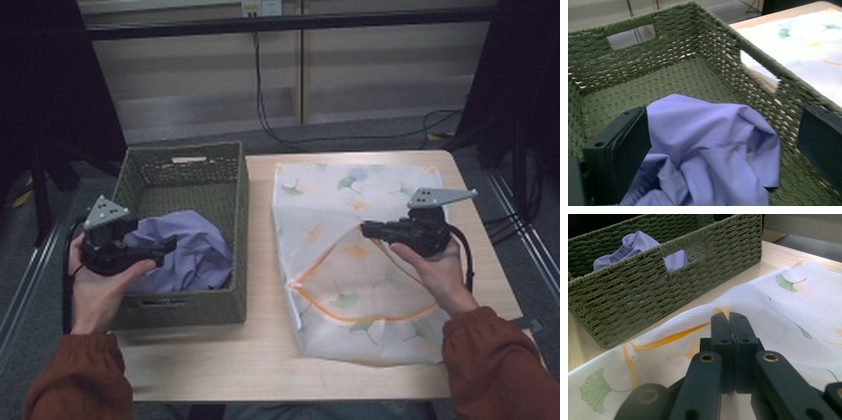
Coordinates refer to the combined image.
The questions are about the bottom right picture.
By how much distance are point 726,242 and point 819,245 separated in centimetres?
118.9

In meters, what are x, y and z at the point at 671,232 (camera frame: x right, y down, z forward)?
(-0.098, -0.245, 0.541)

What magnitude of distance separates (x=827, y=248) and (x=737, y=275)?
3.643 feet

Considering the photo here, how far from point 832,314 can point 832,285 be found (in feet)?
0.256

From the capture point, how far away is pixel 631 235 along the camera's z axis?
0.421m

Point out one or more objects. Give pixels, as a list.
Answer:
- little (724, 309)

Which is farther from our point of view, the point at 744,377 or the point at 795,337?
the point at 795,337

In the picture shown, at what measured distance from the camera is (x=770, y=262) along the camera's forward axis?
419mm

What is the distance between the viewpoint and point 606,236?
0.452 m

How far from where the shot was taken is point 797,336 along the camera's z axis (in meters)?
0.241

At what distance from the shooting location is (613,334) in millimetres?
304

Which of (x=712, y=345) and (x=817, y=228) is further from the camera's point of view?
(x=817, y=228)

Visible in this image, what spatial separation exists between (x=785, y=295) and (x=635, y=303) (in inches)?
10.09

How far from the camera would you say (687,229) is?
0.566 m

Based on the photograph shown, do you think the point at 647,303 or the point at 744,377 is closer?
the point at 744,377

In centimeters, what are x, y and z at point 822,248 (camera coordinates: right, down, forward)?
(76.7, -44.6, 118.7)

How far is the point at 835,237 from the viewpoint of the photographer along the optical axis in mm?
1137

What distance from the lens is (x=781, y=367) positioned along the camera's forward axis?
0.064m
